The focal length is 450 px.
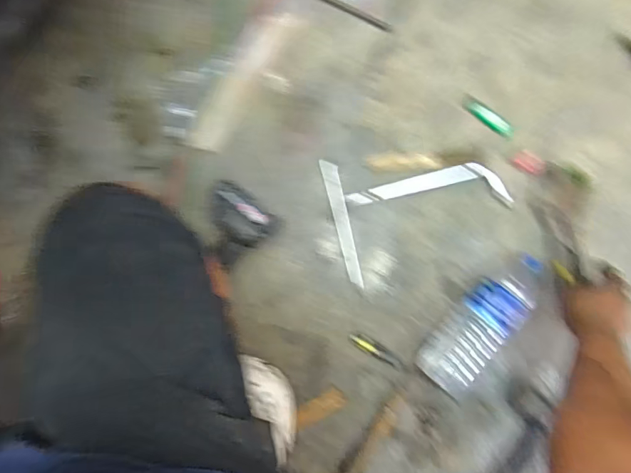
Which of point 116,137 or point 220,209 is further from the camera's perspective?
point 116,137

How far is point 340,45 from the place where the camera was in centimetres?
77.6

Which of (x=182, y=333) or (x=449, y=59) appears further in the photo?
(x=449, y=59)

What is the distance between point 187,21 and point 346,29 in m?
0.294

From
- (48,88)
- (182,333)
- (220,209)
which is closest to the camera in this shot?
(182,333)

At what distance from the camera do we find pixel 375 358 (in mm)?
758

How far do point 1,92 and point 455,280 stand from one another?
0.856m

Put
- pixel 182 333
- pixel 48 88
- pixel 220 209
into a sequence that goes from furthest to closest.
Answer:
pixel 48 88 → pixel 220 209 → pixel 182 333

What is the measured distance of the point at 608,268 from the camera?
0.678 meters

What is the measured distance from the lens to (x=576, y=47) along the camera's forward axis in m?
0.748

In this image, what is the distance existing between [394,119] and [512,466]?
0.616 metres

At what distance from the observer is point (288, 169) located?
79.0 cm

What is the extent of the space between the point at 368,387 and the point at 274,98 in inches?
20.85

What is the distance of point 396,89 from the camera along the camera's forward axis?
77.2 centimetres

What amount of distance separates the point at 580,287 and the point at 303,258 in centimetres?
45.3

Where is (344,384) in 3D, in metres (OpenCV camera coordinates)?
(0.050, 0.253, 0.761)

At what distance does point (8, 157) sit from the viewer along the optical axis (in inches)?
31.64

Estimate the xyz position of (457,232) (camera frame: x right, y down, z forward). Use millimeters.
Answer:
(244, -7, 766)

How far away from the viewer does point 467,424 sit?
0.762 meters

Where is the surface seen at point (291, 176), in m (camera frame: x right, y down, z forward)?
(-0.042, -0.107, 0.788)

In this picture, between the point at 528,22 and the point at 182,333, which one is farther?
the point at 528,22

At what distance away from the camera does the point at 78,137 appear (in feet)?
2.590

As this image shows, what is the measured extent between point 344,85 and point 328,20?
0.380 ft
